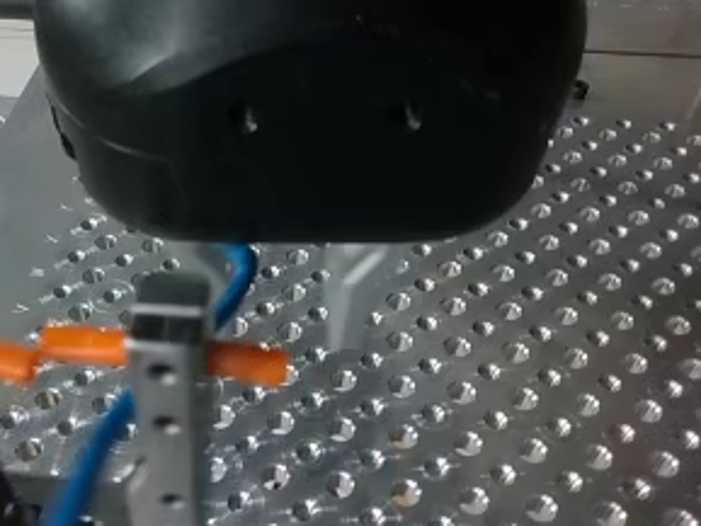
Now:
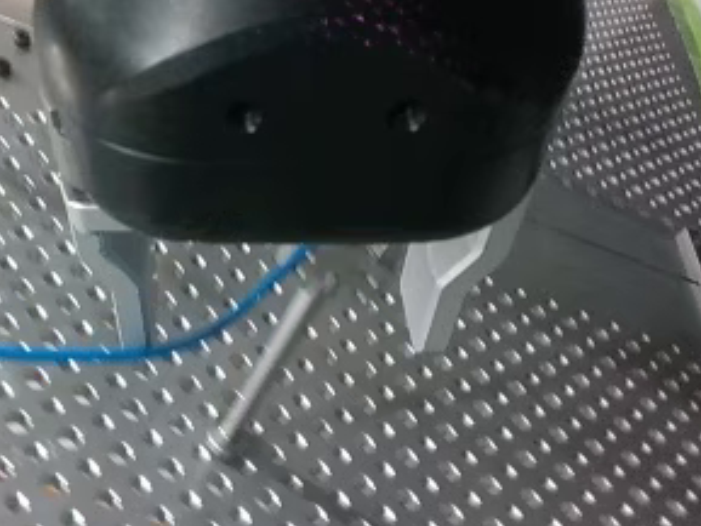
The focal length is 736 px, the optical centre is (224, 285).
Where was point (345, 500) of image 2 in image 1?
out of view
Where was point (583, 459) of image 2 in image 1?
out of view
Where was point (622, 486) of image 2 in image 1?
out of view
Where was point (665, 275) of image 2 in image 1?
out of view
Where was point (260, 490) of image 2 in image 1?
out of view
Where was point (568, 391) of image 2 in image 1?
out of view
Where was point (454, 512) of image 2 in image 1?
out of view
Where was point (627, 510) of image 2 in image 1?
out of view
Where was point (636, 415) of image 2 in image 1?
out of view
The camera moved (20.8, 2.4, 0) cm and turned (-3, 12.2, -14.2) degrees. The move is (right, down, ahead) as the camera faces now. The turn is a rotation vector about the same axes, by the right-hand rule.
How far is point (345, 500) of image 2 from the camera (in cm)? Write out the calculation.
Match in image 1: out of view, so can't triangulate
Estimated depth: about 30.2 cm
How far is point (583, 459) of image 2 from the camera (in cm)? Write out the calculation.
Match in image 1: out of view, so can't triangulate
Estimated depth: about 35.4 cm
